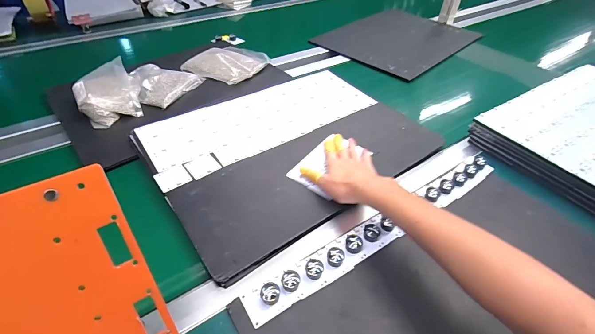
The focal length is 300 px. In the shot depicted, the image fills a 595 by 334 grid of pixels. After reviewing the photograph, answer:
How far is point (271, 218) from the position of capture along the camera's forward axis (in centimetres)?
45.1

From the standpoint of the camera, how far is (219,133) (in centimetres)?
57.2

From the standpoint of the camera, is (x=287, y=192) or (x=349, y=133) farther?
(x=349, y=133)

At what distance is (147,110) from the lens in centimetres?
63.3

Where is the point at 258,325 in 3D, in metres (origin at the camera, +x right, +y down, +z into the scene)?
(-0.044, 0.180, 0.343)

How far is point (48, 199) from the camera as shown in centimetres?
19.6

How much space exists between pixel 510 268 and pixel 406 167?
30.9cm

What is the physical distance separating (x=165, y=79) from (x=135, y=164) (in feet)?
0.845

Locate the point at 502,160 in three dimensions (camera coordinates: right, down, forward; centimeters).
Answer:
(37.4, -1.2, 55.3)

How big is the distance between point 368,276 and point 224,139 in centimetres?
34.3

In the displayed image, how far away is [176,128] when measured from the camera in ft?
1.890

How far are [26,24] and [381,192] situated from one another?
4.037ft

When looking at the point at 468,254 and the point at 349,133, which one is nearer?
the point at 468,254

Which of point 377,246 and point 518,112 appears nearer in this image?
point 377,246

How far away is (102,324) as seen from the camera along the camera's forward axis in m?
0.210

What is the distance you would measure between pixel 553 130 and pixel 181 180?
665 millimetres

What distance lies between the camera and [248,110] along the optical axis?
634 mm

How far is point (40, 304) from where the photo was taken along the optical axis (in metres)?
0.198

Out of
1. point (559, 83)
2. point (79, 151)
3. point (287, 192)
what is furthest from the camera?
point (559, 83)

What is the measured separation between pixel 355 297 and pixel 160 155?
38.6 centimetres

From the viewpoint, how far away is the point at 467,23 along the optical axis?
1.174 m

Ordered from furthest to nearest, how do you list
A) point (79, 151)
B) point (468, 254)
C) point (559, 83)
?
point (559, 83)
point (79, 151)
point (468, 254)

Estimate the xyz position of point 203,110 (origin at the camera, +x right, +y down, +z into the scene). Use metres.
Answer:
(-0.194, -0.116, 0.624)
